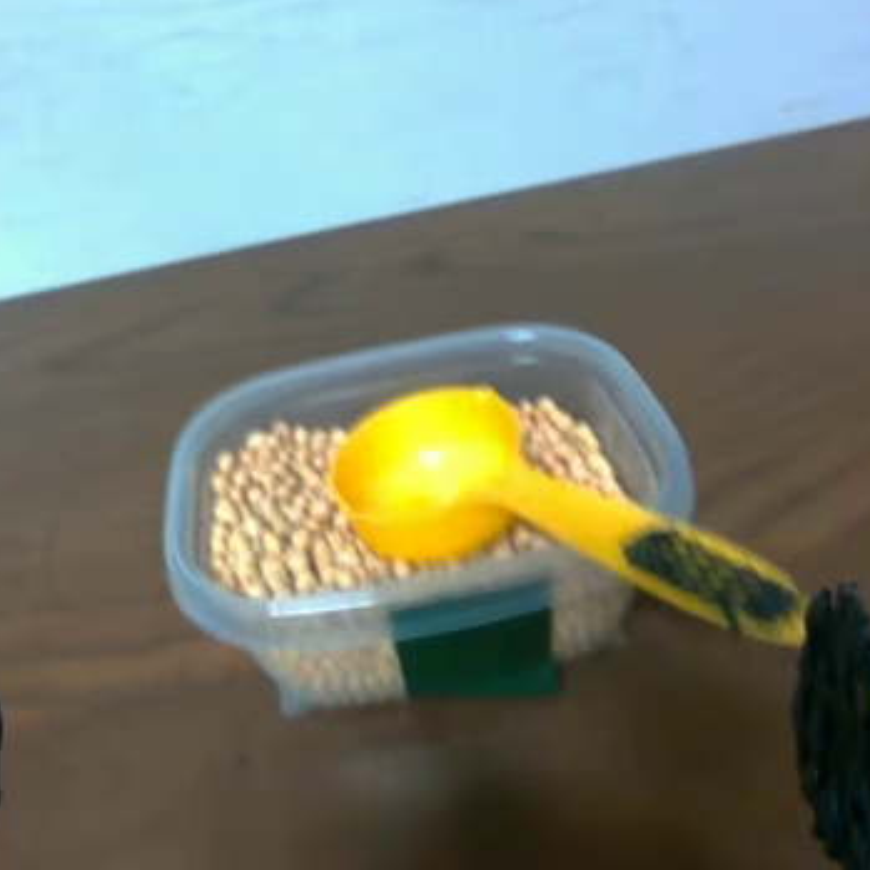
the yellow scoop located at (x=437, y=482) depth value: 10 inches.
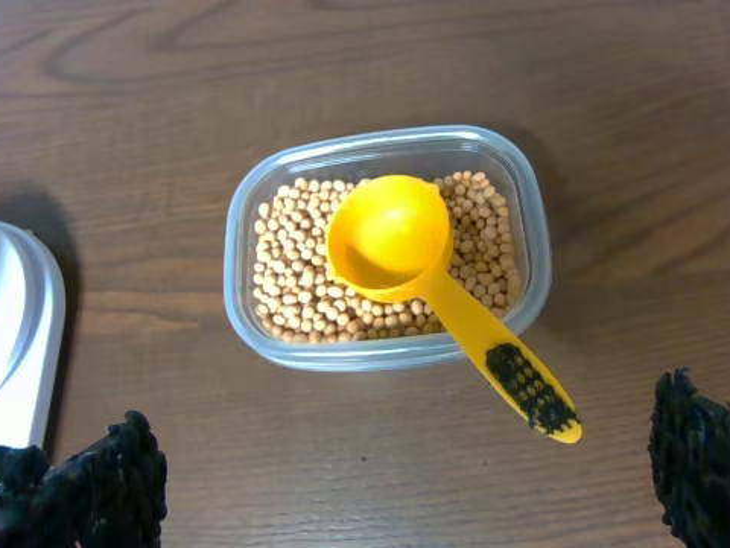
the yellow scoop located at (x=390, y=233) depth value: 11 inches.
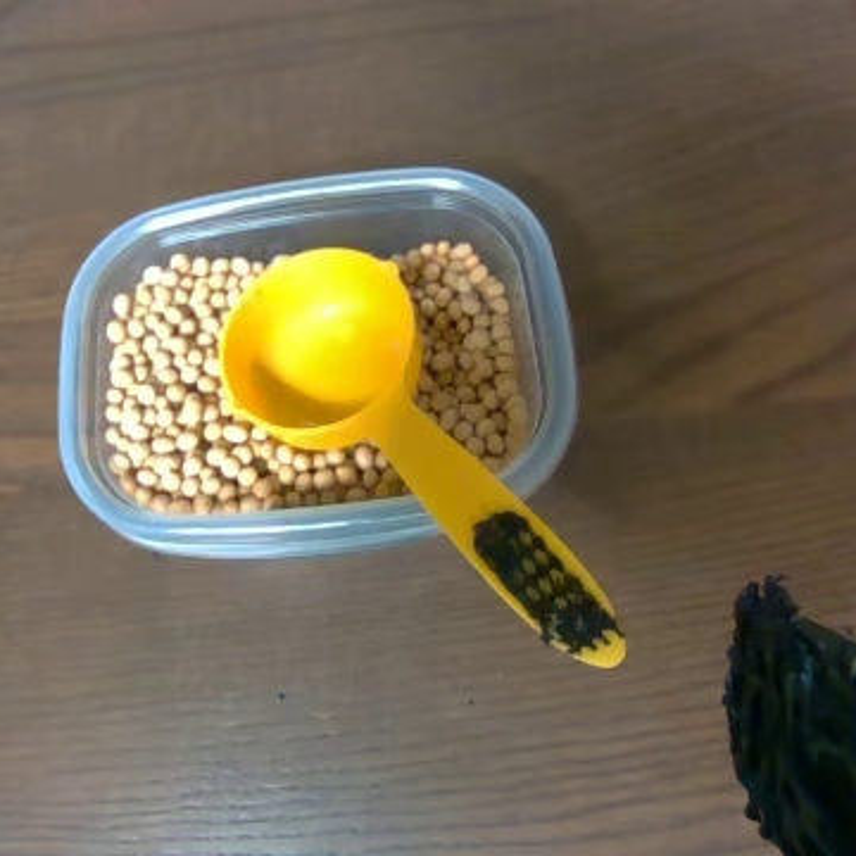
the yellow scoop located at (x=319, y=355) depth value: 11 inches.
